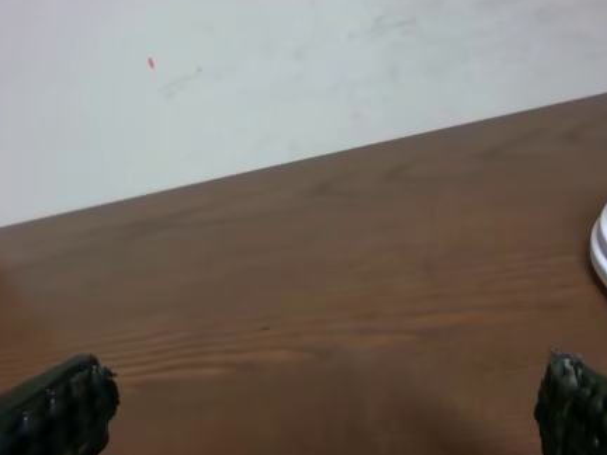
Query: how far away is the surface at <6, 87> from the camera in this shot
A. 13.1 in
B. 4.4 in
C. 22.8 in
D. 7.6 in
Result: C.
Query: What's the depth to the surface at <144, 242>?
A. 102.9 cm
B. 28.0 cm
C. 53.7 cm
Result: C.
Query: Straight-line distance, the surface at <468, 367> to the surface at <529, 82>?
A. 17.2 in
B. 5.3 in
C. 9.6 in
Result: A.
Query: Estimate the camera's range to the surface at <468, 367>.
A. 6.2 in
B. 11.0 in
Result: B.
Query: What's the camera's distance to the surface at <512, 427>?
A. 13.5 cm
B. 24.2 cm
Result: B.
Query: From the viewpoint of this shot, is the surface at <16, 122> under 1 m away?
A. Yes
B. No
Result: A.
